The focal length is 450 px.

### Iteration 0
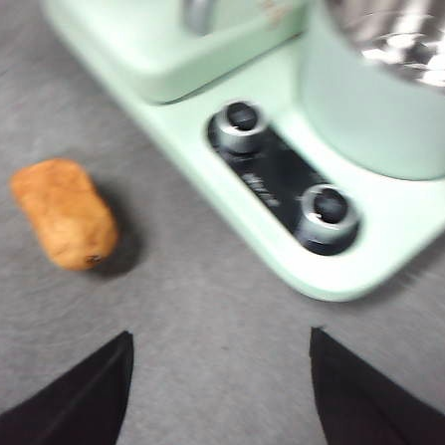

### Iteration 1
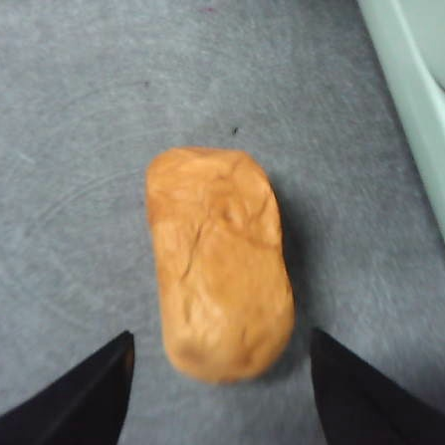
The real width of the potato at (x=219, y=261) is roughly 4.5 cm.
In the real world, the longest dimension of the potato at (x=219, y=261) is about 8.6 cm.
